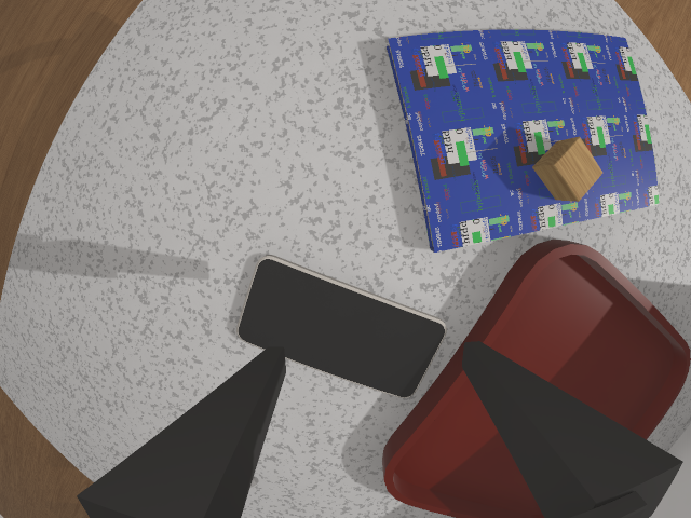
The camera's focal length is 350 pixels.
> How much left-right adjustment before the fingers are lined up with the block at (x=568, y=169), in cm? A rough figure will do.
13 cm to the right
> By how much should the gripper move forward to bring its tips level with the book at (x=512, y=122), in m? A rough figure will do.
0.09 m
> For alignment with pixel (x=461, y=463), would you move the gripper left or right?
right
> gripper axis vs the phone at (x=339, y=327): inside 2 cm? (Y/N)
N
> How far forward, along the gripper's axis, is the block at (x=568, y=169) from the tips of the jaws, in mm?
62 mm
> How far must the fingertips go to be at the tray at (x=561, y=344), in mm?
211 mm
